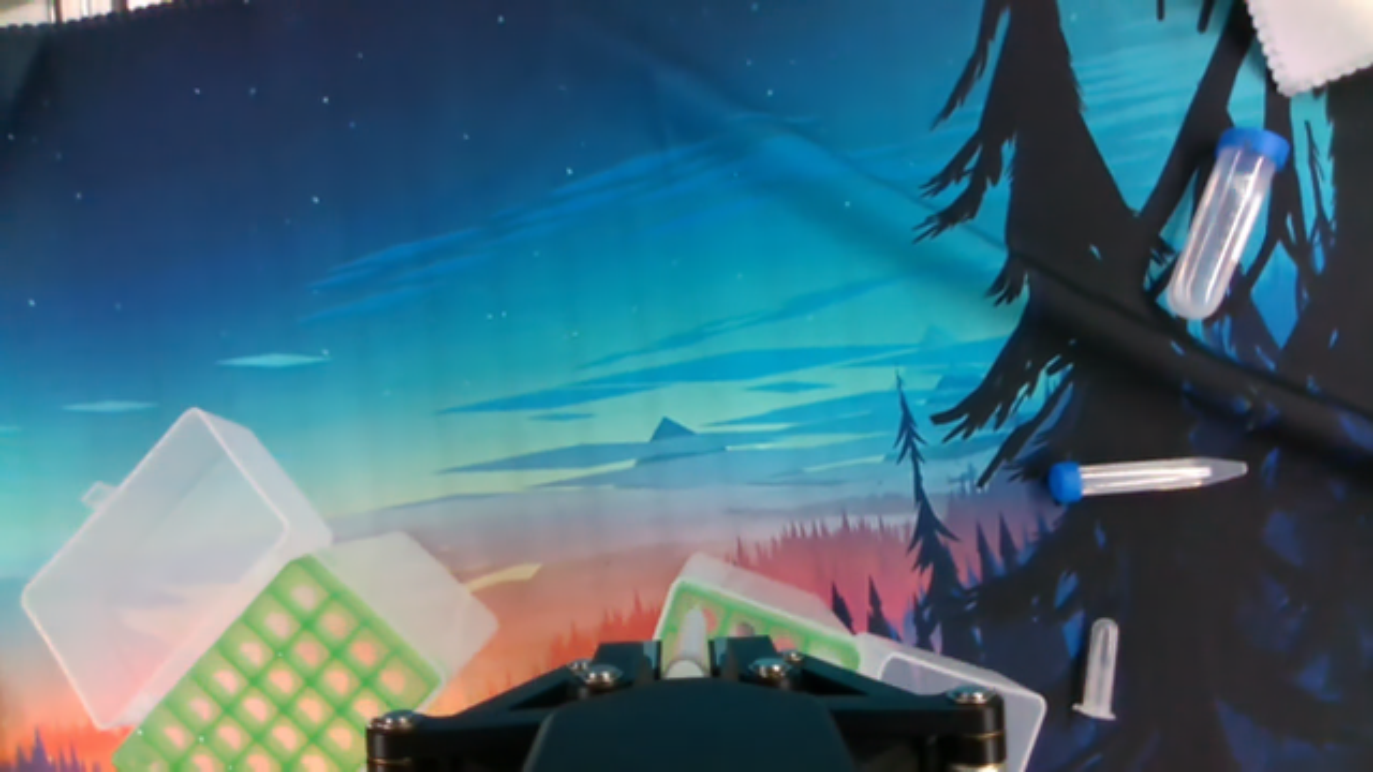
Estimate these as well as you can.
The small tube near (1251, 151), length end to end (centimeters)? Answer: 10.6 centimetres end to end.
